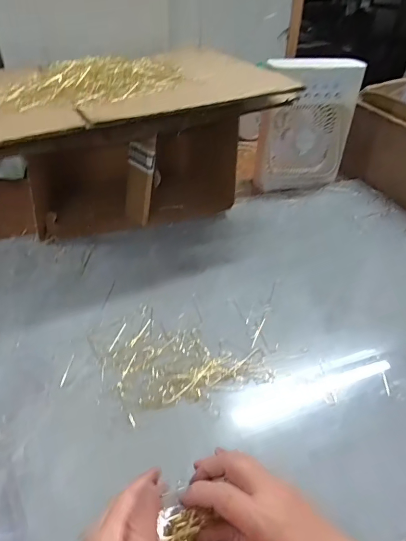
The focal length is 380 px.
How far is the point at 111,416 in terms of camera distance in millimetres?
423

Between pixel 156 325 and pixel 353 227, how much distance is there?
444 mm

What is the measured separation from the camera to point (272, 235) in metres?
0.71

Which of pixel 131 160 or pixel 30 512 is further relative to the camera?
pixel 131 160

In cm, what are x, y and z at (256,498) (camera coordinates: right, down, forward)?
(4.1, 17.8, 29.7)

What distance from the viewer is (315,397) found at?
0.45m

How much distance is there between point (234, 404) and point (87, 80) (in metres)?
0.49

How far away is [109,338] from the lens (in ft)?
1.67

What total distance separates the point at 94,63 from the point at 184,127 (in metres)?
0.17

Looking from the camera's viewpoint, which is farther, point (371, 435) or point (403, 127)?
point (403, 127)

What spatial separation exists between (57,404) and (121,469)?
0.362ft

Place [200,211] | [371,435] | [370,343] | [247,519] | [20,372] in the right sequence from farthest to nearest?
[200,211]
[370,343]
[20,372]
[371,435]
[247,519]

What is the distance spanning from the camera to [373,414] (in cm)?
43.6

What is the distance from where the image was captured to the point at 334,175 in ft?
2.90

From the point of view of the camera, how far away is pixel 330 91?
77.1 centimetres

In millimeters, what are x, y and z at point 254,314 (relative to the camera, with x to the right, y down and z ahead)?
(73, 63, 546)

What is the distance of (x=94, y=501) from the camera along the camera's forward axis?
36.1 centimetres

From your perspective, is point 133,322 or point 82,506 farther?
point 133,322

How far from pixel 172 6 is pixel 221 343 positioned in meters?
0.85

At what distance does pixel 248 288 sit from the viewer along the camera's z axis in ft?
1.95

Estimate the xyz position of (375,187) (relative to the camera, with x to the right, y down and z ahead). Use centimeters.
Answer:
(40.8, -19.7, 90.6)

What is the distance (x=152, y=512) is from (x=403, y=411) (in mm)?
314

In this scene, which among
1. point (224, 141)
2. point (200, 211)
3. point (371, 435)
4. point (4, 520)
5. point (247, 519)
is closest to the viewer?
point (247, 519)
